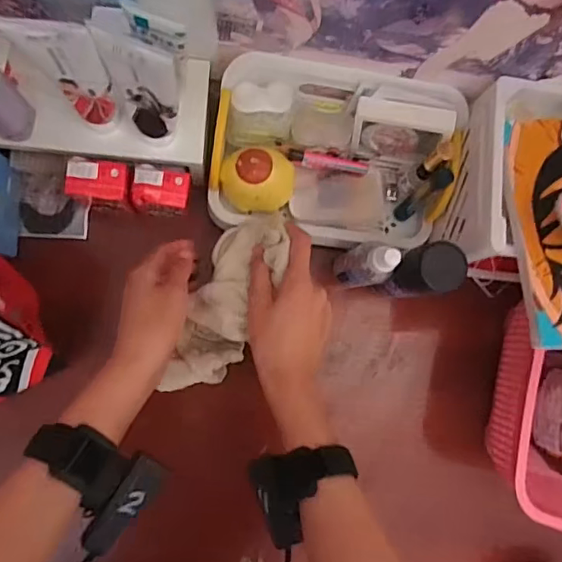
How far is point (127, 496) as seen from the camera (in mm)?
362

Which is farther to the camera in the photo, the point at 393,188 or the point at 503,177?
the point at 393,188

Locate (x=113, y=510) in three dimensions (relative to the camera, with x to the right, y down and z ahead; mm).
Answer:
(-113, 156, 360)

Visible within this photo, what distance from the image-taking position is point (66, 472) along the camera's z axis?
1.076 feet

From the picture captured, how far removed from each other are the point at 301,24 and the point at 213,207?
0.192 meters

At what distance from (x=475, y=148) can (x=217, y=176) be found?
0.236m

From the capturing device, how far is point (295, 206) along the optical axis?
1.740 feet

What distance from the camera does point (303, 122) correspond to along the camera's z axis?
52.1 centimetres

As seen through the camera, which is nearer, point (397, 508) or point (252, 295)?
point (252, 295)

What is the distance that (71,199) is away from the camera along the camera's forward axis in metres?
0.535

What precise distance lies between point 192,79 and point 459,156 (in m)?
0.256

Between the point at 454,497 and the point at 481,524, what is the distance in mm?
42

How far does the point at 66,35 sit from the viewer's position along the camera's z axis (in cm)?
31.8

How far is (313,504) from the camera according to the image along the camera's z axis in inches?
15.20

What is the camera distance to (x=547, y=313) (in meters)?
0.413

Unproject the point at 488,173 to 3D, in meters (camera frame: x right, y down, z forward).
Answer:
(0.176, -0.091, 0.449)

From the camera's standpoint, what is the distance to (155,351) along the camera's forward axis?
0.390 meters

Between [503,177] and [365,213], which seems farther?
[365,213]

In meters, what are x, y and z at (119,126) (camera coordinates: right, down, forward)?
(-0.144, -0.137, 0.472)

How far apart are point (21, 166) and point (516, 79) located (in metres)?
0.450

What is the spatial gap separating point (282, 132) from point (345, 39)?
0.113 meters
